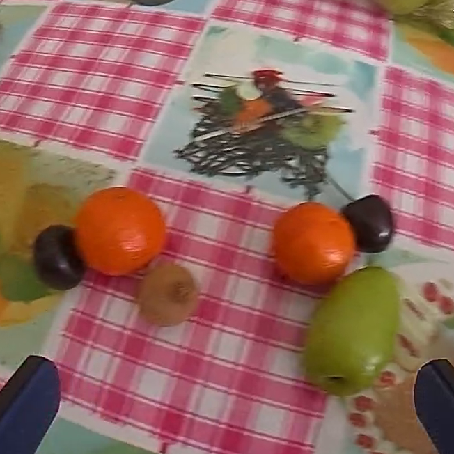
Question: Going straight to the small brown fruit at (170,292) from the green fruit at (351,333), does the wrist move toward the image's left or right side?
Answer: Left.

Question: Which arrow key, left or right, moves a cursor on this image from the green fruit at (351,333) toward the small brown fruit at (170,292)?
Answer: Left.

